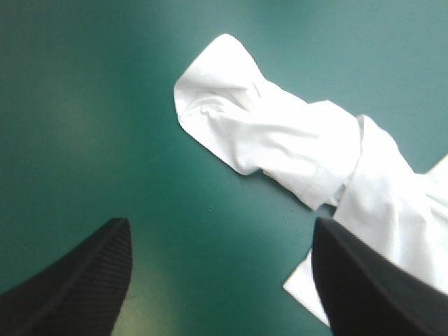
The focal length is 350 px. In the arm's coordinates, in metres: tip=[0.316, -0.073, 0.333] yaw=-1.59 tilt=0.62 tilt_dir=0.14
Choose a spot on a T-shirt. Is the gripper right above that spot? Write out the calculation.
T-shirt: at (273, 136)
Going straight down, the gripper lands at: (251, 237)
Error right in the image ≈ 0.029 m
Error up in the image ≈ 0.107 m
Image right, in the arm's axes = (cos(yaw), sin(yaw)) = (cos(-1.59), sin(-1.59)) = (-0.019, -1.000)
Image up, in the arm's axes = (-sin(yaw), cos(yaw)) = (1.000, -0.019)
Move = error right × image right + error up × image up = 0.029 × (-0.019, -1.000) + 0.107 × (1.000, -0.019) = (0.106, -0.031) m
Goal = tip + move = (0.316, -0.073) + (0.106, -0.031) = (0.422, -0.104) m
Length of the move = √(0.106² + (-0.031)²) = 0.110 m
Lined up (within 0.02 m)? 0.110 ≥ 0.02, so no
